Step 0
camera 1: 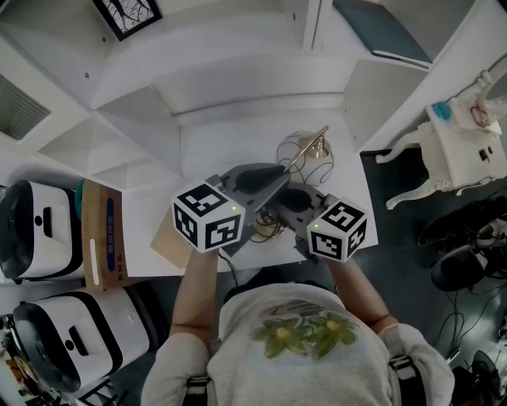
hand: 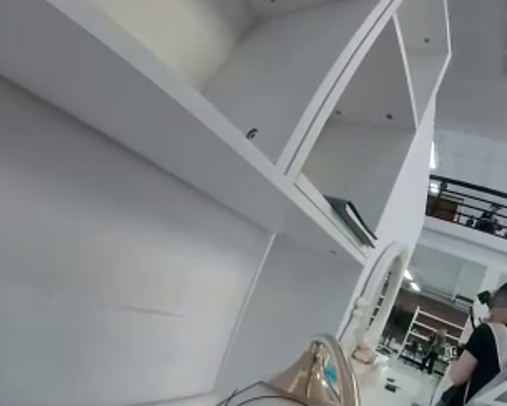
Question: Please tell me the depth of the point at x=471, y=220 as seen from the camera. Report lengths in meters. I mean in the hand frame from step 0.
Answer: 3.340 metres.

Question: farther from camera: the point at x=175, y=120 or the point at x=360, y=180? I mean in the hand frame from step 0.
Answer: The point at x=360, y=180.

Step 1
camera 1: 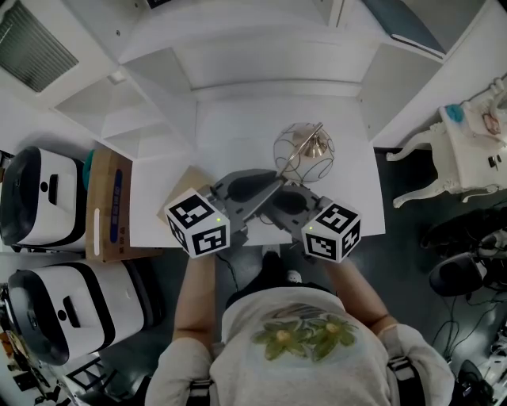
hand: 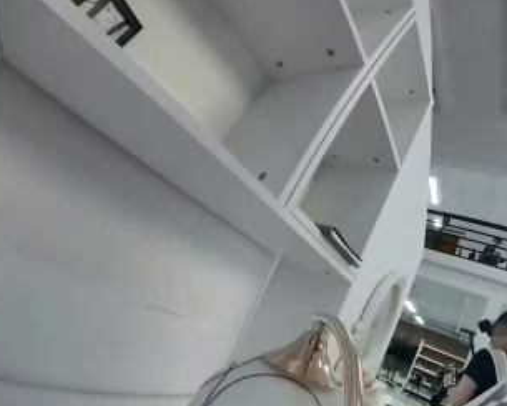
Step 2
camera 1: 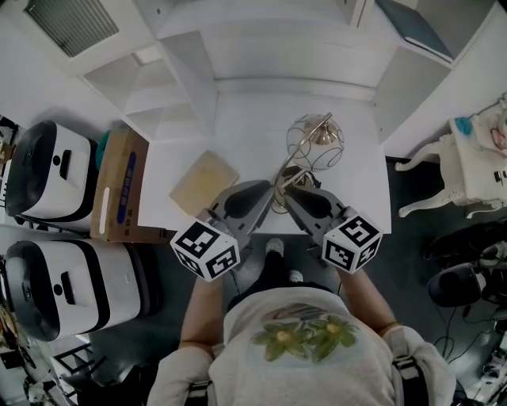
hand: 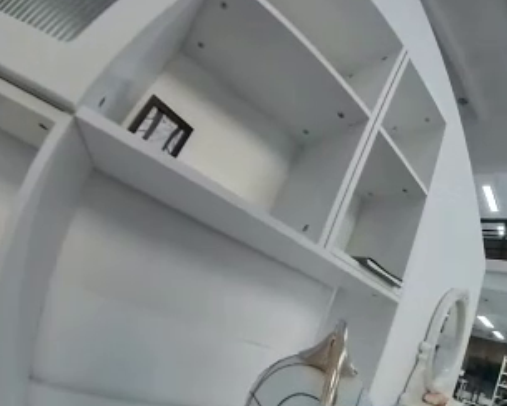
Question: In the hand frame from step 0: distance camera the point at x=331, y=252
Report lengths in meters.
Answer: 0.470 metres.

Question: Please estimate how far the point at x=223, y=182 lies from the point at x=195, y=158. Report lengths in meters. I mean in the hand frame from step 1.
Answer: 0.048 metres.

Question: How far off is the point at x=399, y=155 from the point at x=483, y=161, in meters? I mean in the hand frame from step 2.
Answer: 5.058 metres.

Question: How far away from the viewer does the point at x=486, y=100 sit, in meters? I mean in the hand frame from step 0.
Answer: 3.315 metres.

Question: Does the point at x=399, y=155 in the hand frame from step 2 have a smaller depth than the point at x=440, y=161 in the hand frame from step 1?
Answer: Yes.

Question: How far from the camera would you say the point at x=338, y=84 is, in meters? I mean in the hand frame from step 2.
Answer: 0.499 metres.

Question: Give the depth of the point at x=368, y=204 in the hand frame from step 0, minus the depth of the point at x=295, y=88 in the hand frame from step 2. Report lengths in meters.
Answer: -0.096 metres.

